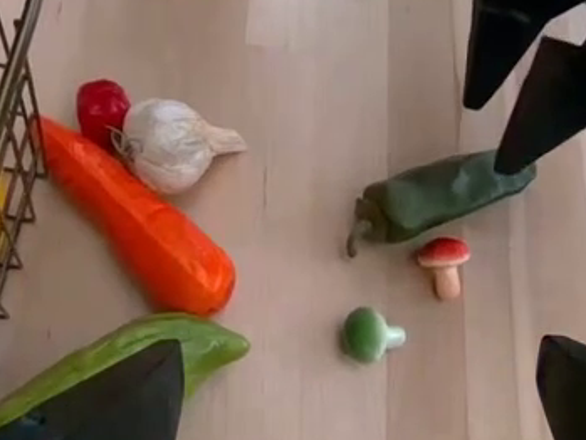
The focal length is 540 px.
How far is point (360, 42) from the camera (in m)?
0.364
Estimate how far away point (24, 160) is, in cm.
28.6
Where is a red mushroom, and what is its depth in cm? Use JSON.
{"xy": [444, 262], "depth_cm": 30.6}
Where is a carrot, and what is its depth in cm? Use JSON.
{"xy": [140, 222], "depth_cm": 26.2}
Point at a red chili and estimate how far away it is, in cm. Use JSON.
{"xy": [101, 103], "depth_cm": 28.0}
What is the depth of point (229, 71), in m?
0.334
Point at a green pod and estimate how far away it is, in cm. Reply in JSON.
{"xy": [200, 343], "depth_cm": 24.7}
